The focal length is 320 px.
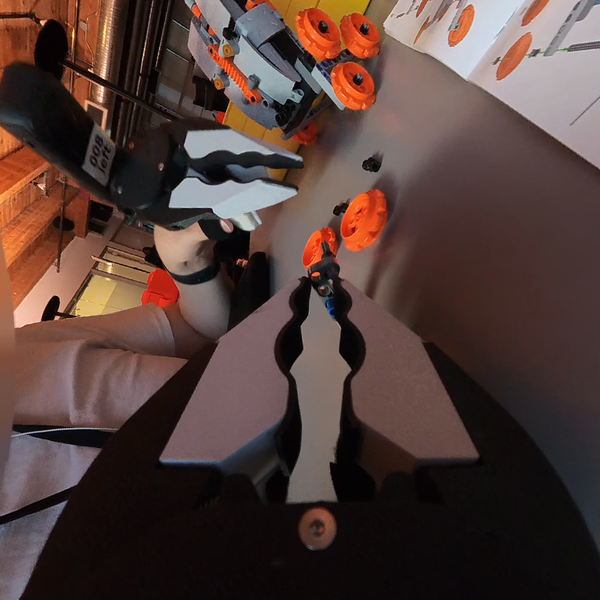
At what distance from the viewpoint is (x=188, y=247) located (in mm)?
332

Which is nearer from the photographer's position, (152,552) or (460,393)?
(152,552)

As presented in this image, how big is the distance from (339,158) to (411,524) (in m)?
0.303

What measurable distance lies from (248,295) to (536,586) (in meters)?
0.346

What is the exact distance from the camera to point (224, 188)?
0.799 ft

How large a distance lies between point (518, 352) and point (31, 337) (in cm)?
48.4

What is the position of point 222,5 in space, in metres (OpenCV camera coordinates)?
(-0.058, -0.226, 0.254)

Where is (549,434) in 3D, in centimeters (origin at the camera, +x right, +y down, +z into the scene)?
(7.0, 3.7, 8.2)

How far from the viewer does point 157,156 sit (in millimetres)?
269

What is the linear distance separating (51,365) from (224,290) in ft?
0.655

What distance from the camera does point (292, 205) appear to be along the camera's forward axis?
0.395m

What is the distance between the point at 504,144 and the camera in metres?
0.126

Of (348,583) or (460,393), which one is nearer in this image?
(348,583)

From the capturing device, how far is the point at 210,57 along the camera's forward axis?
0.287 meters

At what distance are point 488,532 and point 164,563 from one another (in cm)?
4.9

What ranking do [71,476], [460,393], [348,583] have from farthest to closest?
[71,476] > [460,393] > [348,583]

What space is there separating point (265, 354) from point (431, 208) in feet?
0.387

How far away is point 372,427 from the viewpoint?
2.69 inches

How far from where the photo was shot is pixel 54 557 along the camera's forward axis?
0.172 feet

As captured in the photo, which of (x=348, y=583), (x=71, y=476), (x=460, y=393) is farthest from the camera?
(x=71, y=476)

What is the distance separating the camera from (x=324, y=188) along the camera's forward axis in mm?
311

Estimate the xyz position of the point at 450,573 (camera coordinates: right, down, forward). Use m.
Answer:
(0.022, 0.039, 0.043)
